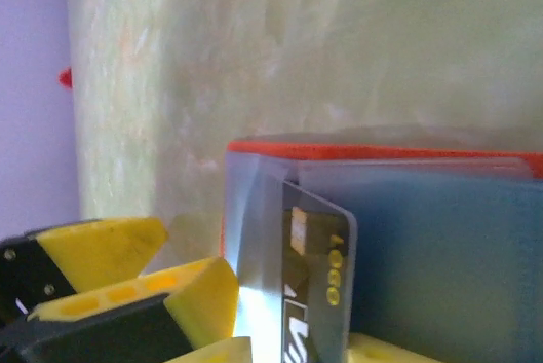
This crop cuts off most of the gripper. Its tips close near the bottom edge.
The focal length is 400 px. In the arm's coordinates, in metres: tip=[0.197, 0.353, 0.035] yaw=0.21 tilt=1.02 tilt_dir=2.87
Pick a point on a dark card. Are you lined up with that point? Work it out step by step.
Dark card: at (319, 232)
Where the gripper would land if it went straight down: (302, 353)
Error right in the picture: about 0.007 m
Error up in the picture: about 0.029 m
Picture right, in the arm's axes = (cos(yaw), sin(yaw)) = (cos(0.21), sin(0.21)) = (0.978, 0.208)
Picture up, in the arm's axes = (-sin(yaw), cos(yaw)) = (-0.208, 0.978)
Move = error right * picture right + error up * picture up = 0.007 * (0.978, 0.208) + 0.029 * (-0.208, 0.978) = (0.001, 0.030) m
New position = tip + move = (0.197, 0.353) + (0.001, 0.030) = (0.198, 0.383) m
Distance to move = sqrt(0.001^2 + 0.030^2) = 0.030 m
Lined up (within 0.02 m)? 0.030 >= 0.02, so no
